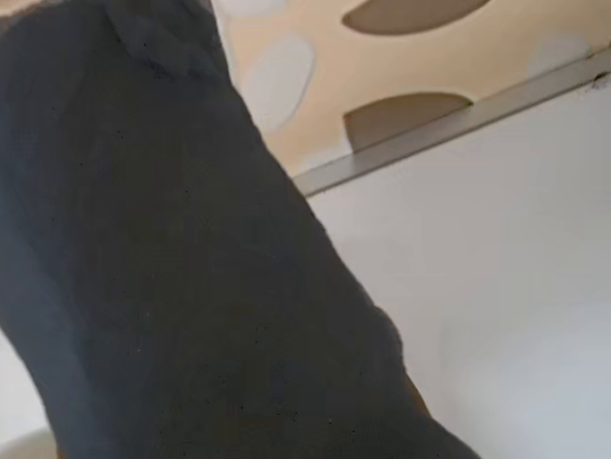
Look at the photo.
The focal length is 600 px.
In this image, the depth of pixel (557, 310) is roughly 41.1 cm.
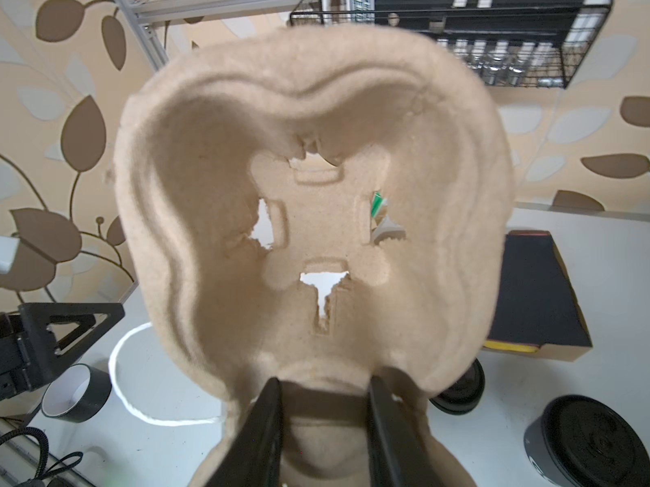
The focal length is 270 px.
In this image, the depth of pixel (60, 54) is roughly 52.5 cm.
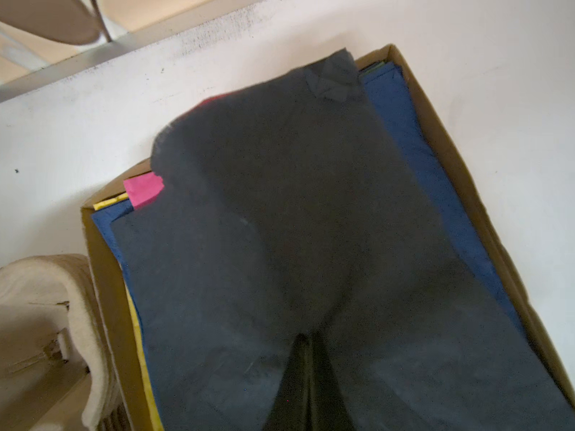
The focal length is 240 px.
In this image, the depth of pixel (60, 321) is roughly 19.0 cm.
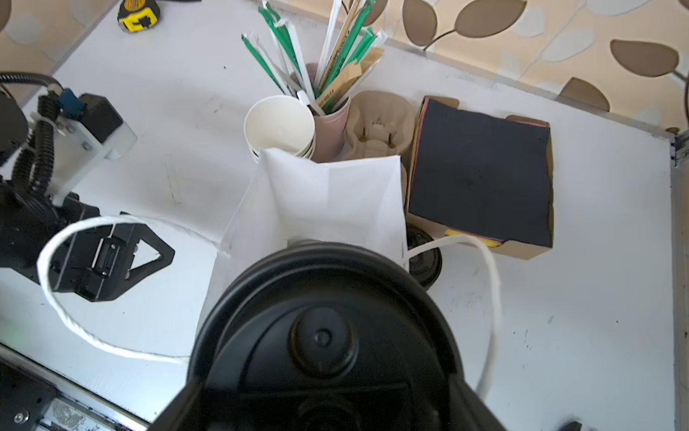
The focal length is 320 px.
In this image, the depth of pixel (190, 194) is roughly 51.2 cm.
